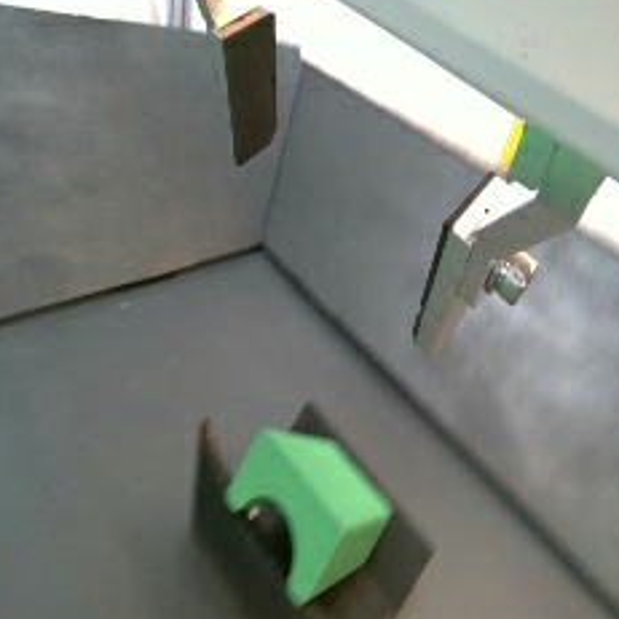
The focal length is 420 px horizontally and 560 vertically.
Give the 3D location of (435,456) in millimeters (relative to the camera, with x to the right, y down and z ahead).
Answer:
(114, 100, 380)

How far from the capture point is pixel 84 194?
0.396 metres

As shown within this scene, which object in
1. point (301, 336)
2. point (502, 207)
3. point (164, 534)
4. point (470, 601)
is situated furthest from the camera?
point (301, 336)

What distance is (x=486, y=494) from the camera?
0.365 meters

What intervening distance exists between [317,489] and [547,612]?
8.65 inches

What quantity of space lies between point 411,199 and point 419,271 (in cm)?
7.1

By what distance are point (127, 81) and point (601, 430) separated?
1.678 feet

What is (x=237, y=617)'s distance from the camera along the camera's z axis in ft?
0.824

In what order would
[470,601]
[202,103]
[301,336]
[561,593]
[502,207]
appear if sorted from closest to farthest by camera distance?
[502,207], [470,601], [561,593], [301,336], [202,103]

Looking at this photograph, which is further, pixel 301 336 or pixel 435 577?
pixel 301 336

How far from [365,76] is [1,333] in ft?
1.697

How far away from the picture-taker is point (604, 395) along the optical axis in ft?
1.174

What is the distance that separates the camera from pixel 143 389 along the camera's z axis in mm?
346

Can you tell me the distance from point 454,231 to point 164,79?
44.6 centimetres

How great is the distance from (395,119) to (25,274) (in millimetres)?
418

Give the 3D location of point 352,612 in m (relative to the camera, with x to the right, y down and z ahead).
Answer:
(0.027, 0.143, 0.263)

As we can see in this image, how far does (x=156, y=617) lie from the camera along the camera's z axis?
0.240 meters

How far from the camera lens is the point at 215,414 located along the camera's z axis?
0.349m

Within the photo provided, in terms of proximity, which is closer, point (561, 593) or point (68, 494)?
point (68, 494)

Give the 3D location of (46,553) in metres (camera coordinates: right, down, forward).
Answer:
(-0.157, 0.109, 0.247)

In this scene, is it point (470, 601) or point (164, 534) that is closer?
point (164, 534)

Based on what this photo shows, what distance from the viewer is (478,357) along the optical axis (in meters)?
0.401

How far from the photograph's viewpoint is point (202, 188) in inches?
18.93
